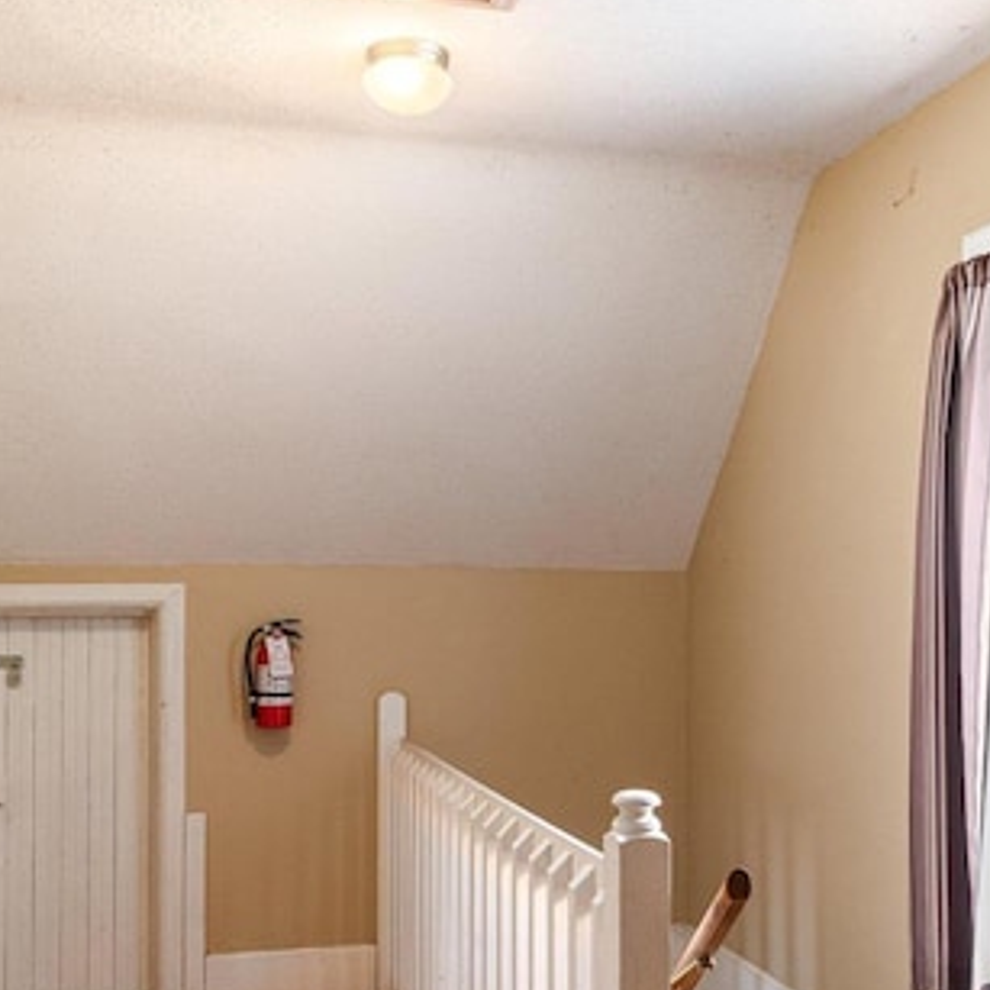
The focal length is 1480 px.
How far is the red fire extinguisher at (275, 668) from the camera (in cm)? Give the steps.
Edges: (274, 619), (265, 730)
True size ≈ 36.0 cm
Apparent size = √((274 - 265)² + (730 - 619)²) = 111 px
Depth = focal length × true size / apparent size = 1480 × 36.0 / 111 = 480.0 cm
